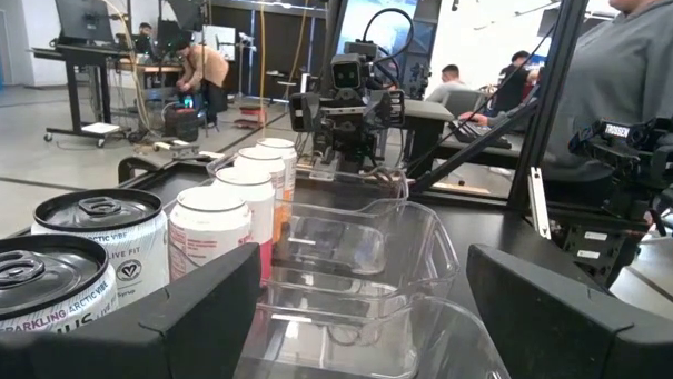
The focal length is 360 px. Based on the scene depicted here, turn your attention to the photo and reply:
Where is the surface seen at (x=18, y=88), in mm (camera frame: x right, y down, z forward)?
(-4679, -1487, 5303)

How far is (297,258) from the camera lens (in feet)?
1.57

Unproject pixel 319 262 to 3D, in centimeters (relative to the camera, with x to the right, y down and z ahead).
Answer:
(-2.2, 9.6, 47.2)

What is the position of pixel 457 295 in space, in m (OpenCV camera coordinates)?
(0.149, 0.130, 0.439)

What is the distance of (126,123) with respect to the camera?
13.584 ft

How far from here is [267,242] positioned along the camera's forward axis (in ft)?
1.23

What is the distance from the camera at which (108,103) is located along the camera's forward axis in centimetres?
404.0

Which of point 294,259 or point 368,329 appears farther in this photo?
point 294,259

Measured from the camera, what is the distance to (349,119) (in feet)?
1.90

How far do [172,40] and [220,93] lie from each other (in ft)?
2.36

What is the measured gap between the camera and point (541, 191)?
0.73 meters

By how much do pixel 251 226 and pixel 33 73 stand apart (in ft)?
20.65

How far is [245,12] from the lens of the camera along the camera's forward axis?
13.867 feet

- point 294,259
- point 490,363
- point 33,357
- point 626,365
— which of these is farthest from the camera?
point 294,259

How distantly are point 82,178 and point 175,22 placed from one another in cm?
194.8

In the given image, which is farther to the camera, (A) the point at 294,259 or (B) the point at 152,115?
(B) the point at 152,115

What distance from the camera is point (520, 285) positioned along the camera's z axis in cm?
8.2

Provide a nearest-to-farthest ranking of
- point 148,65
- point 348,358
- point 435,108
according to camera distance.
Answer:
point 348,358, point 435,108, point 148,65

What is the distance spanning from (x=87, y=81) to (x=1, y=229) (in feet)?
8.13

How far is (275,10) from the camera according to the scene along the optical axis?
4131mm

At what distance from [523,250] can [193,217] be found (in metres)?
0.53

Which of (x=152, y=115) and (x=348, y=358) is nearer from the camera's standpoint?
(x=348, y=358)

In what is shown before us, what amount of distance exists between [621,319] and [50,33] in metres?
6.41
